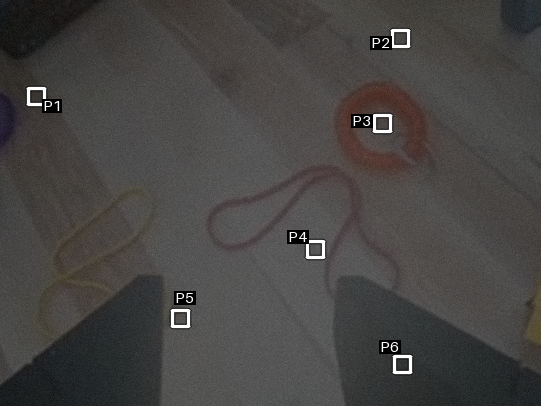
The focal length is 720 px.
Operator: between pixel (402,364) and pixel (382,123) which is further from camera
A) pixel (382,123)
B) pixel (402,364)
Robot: A) pixel (382,123)
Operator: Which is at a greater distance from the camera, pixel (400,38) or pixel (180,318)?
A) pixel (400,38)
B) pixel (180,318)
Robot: A) pixel (400,38)
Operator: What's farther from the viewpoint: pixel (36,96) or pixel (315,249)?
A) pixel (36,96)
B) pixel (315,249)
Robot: A) pixel (36,96)
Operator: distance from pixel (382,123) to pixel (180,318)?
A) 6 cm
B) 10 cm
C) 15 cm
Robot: C) 15 cm
